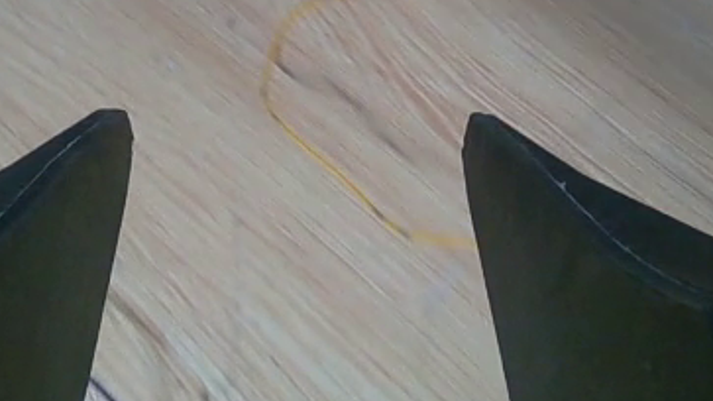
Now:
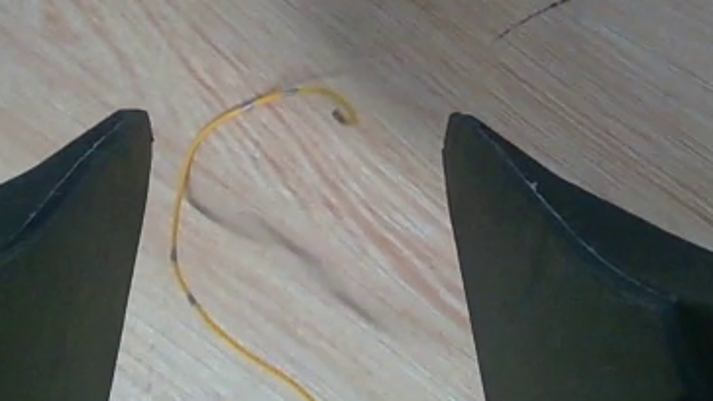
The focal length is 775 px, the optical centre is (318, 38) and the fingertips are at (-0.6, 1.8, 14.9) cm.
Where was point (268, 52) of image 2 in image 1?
out of view
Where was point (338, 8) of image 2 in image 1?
out of view
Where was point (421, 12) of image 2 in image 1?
out of view
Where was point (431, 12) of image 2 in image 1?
out of view
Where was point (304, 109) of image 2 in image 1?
[367, 2]
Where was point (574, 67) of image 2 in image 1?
out of view
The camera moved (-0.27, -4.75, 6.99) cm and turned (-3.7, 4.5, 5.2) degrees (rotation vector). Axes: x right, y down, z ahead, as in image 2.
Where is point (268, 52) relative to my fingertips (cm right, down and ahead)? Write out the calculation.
Same point in image 1: out of view, so can't triangulate
Depth by eye ≈ 19.5 cm
Right of the camera = (x − centre x) × depth / focal length = (268 − 318) × 19.5 / 775 = -1.3 cm
Down from the camera = (y − centre y) × depth / focal length = (52 − 38) × 19.5 / 775 = 0.4 cm
Offset = (right, down, depth) − fingertips = (-1.3, 0.4, 19.5) − (-0.6, 1.8, 14.9) = (-0.7, -1.4, 4.6) cm
Is that point where the fingertips would close? no
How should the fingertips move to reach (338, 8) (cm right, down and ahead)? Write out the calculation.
Same point in image 1: out of view, so can't triangulate
Depth by eye ≈ 19.3 cm
Right of the camera = (x − centre x) × depth / focal length = (338 − 318) × 19.3 / 775 = 0.5 cm
Down from the camera = (y − centre y) × depth / focal length = (8 − 38) × 19.3 / 775 = -0.7 cm
Offset = (right, down, depth) − fingertips = (0.5, -0.7, 19.3) − (-0.6, 1.8, 14.9) = (1.1, -2.5, 4.4) cm
Is that point where the fingertips would close? no
